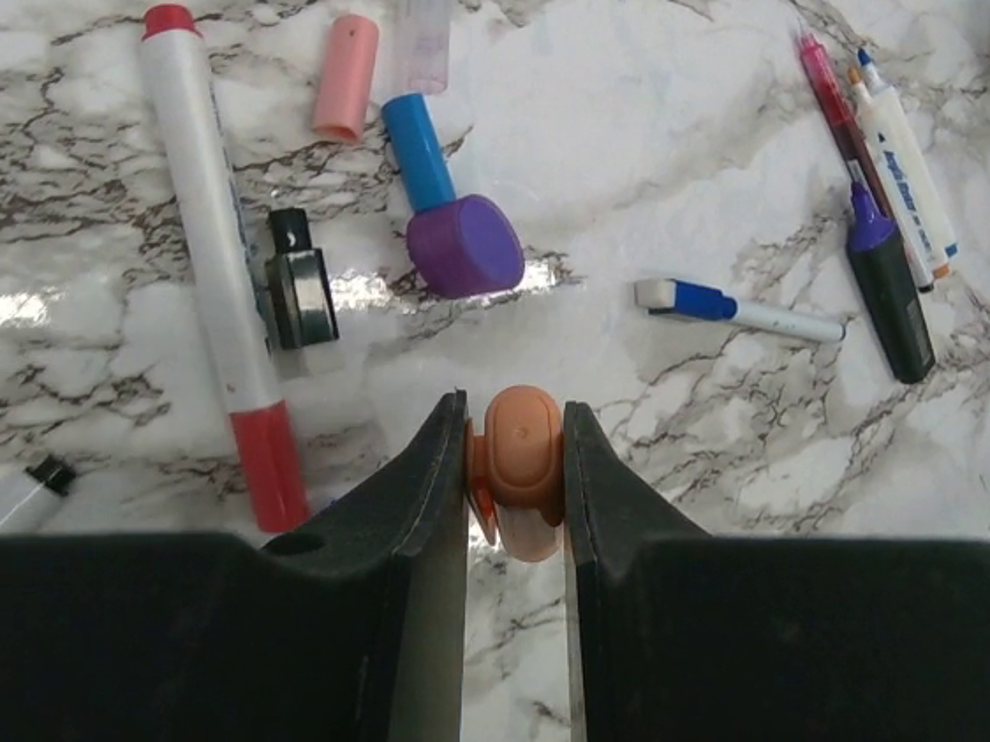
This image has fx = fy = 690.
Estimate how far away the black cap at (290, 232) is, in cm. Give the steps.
True size ~ 1.1 cm
Opposite edges: (285, 208), (294, 251)
Size in the image = sqrt((294 - 285)**2 + (251 - 208)**2) = 44 px
Distance = focal length * true size / size in the image = 690 * 1.1 / 44 = 17.3 cm
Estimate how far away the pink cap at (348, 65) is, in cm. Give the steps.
True size ~ 3.2 cm
Opposite edges: (335, 140), (357, 16)
Size in the image = sqrt((357 - 335)**2 + (140 - 16)**2) = 126 px
Distance = focal length * true size / size in the image = 690 * 3.2 / 126 = 17.5 cm
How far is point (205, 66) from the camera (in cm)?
15.6
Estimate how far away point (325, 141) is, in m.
0.179
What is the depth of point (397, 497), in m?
0.091
